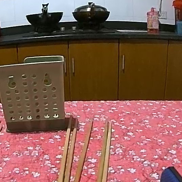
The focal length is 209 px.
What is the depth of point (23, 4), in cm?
180.5
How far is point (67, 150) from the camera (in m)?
0.356
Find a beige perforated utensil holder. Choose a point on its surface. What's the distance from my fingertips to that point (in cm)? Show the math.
Where the fingertips would meet: pixel (76, 170), depth ≈ 12.9 cm
Beige perforated utensil holder: pixel (31, 98), depth ≈ 39.9 cm
Ahead = object depth - fingertip depth = 39.9 - 12.9 = 27.0 cm
Right of the fingertips ≈ -8.7 cm
Down from the fingertips ≈ -6.4 cm
Total distance = √(ahead² + right² + down²) = √(27.0² + (-8.7)² + (-6.4)²) = 29.1 cm
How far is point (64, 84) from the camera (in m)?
1.573
